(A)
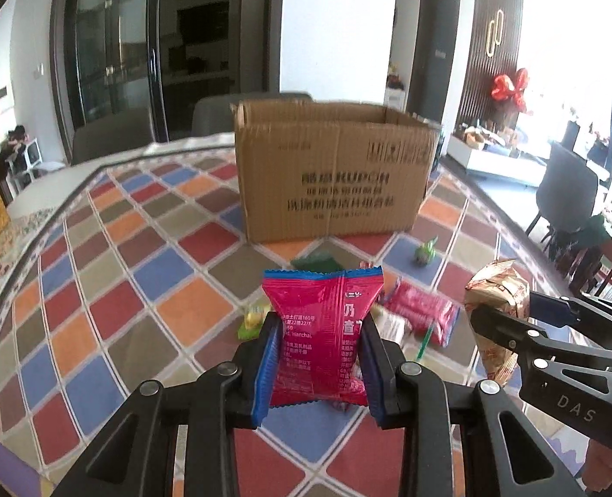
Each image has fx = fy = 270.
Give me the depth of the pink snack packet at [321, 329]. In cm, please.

10.6 cm.

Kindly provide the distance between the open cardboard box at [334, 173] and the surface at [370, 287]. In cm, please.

19.0 cm.

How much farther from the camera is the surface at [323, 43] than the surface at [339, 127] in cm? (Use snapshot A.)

83.8 cm.

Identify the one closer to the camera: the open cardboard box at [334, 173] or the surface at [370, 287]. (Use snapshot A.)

The surface at [370, 287].

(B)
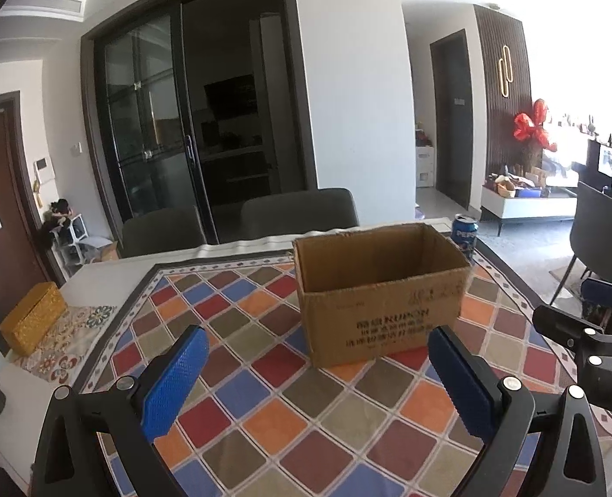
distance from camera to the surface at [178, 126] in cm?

142.0 cm.

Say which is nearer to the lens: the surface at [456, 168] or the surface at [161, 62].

The surface at [161, 62].

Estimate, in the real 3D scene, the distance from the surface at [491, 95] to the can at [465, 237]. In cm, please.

231.1 cm.

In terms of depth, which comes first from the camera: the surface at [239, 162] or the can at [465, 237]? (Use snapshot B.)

The can at [465, 237].

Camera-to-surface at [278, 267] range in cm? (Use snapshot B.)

65.2 cm.

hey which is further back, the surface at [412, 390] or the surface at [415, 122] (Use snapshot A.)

The surface at [415, 122].

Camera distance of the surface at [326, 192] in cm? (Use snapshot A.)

29.1 cm.

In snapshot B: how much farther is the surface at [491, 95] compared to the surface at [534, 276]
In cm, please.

29.0 cm.

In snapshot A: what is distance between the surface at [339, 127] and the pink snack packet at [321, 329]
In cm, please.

20.4 cm.

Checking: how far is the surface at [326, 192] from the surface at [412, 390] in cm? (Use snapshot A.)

24.8 cm.

